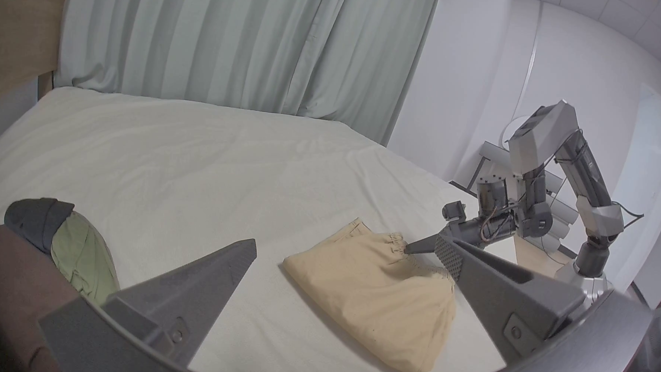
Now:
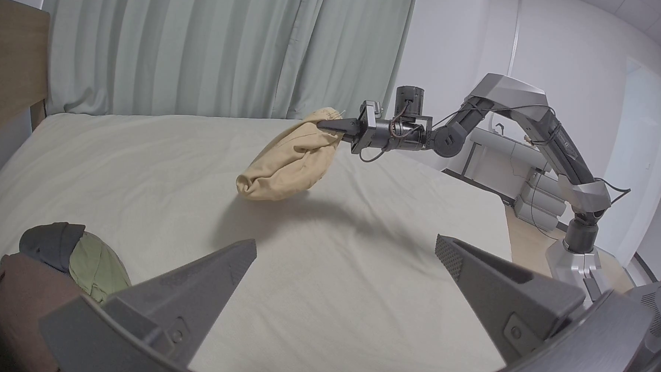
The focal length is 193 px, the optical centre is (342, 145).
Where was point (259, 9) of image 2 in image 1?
[279, 2]
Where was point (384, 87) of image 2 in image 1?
[398, 91]
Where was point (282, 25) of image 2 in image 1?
[301, 21]
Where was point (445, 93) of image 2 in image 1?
[458, 102]
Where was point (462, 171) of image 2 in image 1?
[468, 185]
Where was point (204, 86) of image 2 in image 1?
[217, 74]
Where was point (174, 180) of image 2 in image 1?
[175, 166]
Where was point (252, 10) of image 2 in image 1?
[272, 2]
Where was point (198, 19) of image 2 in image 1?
[217, 6]
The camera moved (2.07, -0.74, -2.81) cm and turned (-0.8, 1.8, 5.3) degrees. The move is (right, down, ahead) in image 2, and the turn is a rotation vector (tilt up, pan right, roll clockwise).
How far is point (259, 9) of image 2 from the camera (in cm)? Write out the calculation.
Same point in image 1: (279, 2)
Lens distortion: too large to triangulate
Depth ~ 94.2 cm
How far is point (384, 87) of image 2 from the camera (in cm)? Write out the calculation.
Same point in image 1: (398, 91)
Lens distortion: small
With the camera's turn undone = (398, 91) rotated by (0.8, -1.8, -5.3) degrees = (386, 84)
Disparity in y = 84 - 87 = -3 px, too small to triangulate
Depth ~ 206.9 cm
